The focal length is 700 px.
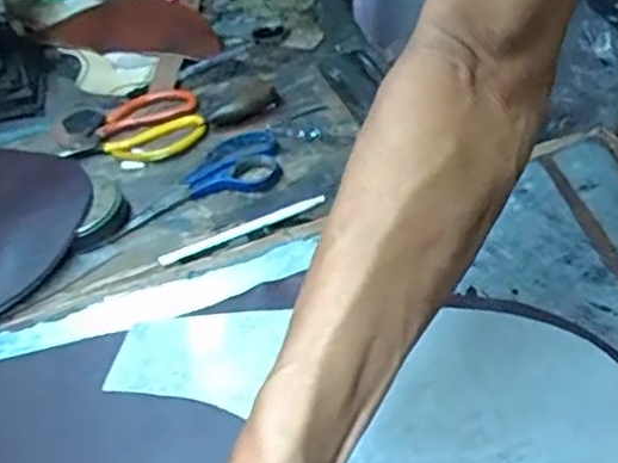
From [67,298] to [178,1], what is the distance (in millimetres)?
501

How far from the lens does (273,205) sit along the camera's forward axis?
0.610 meters

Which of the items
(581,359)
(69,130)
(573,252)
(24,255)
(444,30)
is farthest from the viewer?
(69,130)

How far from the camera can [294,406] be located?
0.283 m

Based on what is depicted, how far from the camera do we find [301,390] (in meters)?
0.286

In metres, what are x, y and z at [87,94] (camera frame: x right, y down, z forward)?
(-0.240, -0.148, 0.800)

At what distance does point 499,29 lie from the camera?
12.11 inches

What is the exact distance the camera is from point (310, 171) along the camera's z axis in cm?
63.6

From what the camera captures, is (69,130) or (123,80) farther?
(123,80)

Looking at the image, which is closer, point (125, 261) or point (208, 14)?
point (125, 261)

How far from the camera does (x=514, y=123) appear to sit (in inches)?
13.34

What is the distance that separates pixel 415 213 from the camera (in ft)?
1.024

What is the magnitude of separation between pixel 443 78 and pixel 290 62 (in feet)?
1.522

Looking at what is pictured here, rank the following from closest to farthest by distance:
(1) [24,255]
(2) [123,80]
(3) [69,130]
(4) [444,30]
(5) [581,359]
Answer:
(4) [444,30], (5) [581,359], (1) [24,255], (3) [69,130], (2) [123,80]

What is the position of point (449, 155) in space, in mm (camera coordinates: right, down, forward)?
(64, -34, 318)

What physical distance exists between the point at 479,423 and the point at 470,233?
0.141m

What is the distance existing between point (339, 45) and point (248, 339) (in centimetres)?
43.1

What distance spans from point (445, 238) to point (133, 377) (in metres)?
0.260

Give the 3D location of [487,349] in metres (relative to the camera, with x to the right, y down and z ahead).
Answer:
(0.114, 0.075, 0.435)

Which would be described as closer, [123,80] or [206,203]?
[206,203]

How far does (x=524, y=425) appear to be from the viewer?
1.318 ft

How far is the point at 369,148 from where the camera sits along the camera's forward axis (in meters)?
0.326

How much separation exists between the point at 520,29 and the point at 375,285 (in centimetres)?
12.8
